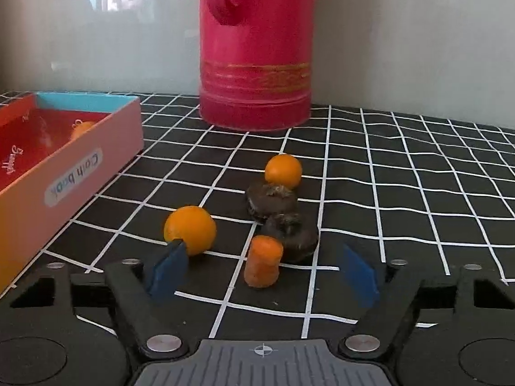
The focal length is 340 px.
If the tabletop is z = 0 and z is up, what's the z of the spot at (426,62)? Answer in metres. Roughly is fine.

0.08 m

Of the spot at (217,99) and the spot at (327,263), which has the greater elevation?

The spot at (217,99)

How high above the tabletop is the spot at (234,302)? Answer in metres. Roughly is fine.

0.00 m

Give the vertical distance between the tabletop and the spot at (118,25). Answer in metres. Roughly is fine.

0.12 m

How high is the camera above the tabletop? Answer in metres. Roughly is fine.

0.16 m

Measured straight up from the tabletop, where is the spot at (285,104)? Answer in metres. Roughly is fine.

0.03 m

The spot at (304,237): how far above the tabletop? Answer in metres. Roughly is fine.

0.02 m

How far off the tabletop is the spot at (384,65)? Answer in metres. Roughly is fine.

0.07 m

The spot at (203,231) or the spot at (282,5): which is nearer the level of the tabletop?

The spot at (203,231)

